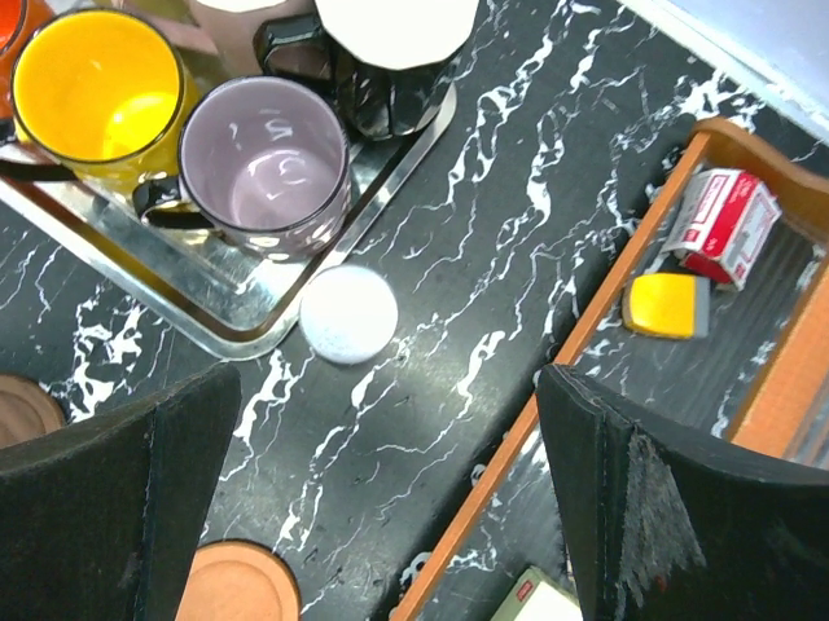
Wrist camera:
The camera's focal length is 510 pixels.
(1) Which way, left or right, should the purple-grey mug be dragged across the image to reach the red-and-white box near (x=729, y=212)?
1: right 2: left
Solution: 1
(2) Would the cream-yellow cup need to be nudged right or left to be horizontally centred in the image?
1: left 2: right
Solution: 2
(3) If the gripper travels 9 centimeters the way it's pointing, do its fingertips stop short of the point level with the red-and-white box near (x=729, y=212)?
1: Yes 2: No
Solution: 1
